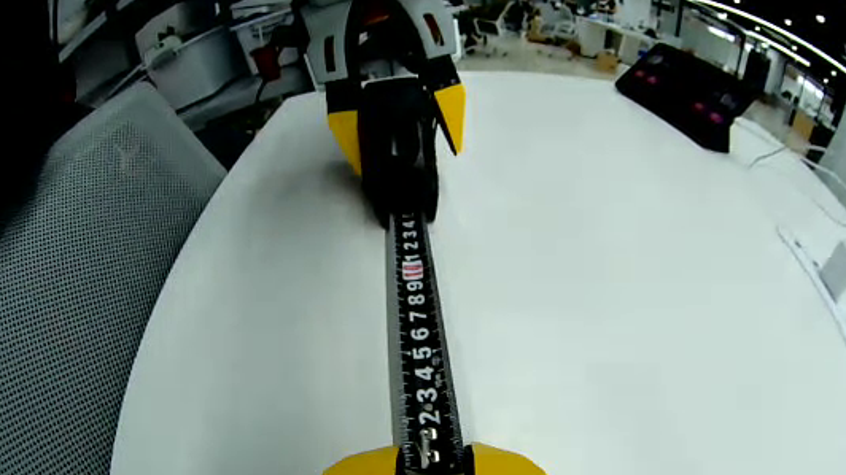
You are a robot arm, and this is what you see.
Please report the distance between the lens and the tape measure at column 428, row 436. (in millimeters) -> Looking through the camera, the tape measure at column 428, row 436 is about 119 millimeters away.
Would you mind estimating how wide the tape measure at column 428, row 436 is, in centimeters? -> The span of the tape measure at column 428, row 436 from edge to edge is 2.5 centimeters.
